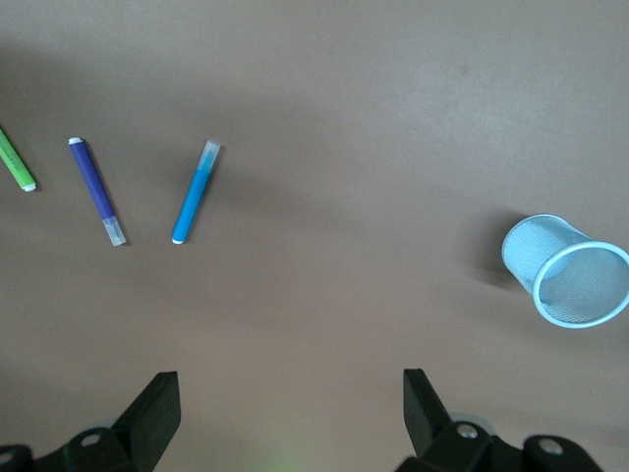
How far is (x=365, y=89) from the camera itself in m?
0.398

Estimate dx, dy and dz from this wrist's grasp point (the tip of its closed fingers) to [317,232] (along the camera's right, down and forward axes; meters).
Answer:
(0.012, -0.066, 0.291)

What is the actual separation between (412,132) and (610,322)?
0.344 m

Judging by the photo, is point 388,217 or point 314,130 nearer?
point 314,130

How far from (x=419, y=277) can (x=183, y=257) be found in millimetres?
295

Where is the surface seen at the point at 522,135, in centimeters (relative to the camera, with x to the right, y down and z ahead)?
(21.8, -10.9, 40.1)

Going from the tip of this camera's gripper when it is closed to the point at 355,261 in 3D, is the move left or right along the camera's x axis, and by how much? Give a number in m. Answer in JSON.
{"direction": "right", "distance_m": 0.058}

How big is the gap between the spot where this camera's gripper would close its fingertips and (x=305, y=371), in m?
0.381

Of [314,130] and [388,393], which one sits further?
[388,393]

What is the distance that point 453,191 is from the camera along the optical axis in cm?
42.6

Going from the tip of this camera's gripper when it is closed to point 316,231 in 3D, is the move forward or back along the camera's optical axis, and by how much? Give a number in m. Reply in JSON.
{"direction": "forward", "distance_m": 0.290}

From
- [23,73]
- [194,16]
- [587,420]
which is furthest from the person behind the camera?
[587,420]

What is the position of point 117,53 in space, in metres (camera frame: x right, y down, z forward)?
(-0.214, -0.197, 0.404)

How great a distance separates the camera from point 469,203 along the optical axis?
1.409 feet

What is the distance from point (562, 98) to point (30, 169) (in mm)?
604

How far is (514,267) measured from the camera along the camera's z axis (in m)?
0.407

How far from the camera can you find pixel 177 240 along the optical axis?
459 millimetres

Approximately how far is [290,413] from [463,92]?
0.476 m

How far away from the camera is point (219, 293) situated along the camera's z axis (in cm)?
49.3

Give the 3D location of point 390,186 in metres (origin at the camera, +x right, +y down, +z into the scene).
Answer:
(0.083, -0.058, 0.430)

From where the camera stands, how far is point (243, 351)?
1.708ft

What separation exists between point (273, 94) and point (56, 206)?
30.7 cm

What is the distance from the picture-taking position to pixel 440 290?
468 millimetres

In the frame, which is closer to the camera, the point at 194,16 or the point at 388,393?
the point at 194,16

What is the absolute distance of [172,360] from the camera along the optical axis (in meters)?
0.535

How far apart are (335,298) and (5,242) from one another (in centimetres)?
43.5

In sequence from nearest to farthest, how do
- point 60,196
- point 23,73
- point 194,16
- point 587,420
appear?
point 194,16
point 23,73
point 60,196
point 587,420
